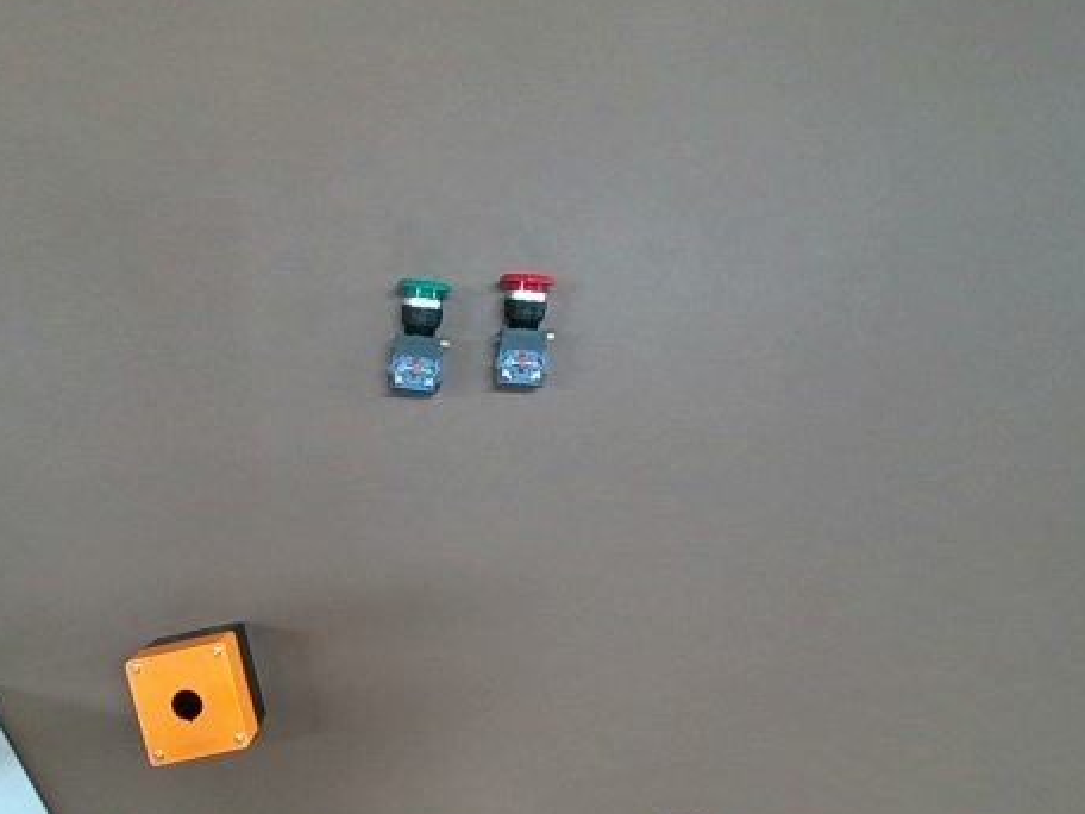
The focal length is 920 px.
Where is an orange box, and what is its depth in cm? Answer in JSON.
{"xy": [196, 693], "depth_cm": 65.1}
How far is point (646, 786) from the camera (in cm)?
71.0
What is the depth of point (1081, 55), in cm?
64.4
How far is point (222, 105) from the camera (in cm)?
65.5
